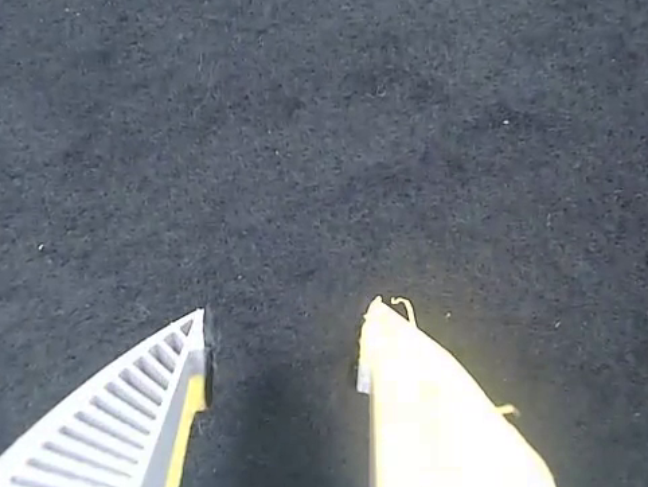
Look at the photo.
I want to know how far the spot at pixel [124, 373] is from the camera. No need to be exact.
About 10 centimetres
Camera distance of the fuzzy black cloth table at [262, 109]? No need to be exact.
About 16 centimetres
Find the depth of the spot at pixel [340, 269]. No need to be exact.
About 15 centimetres
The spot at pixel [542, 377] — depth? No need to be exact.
About 15 centimetres
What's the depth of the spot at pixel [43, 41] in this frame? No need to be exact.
About 16 centimetres
